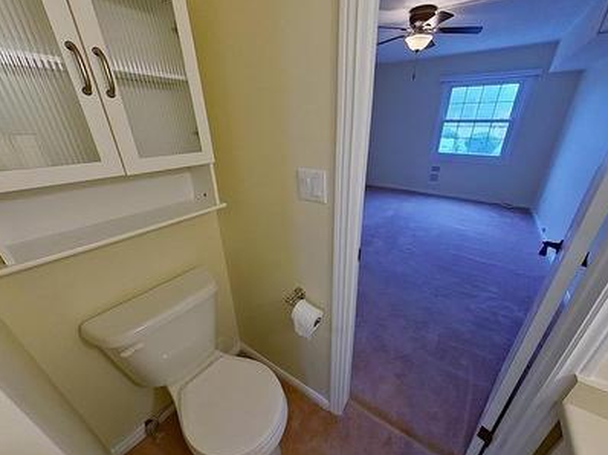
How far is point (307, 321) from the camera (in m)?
1.084
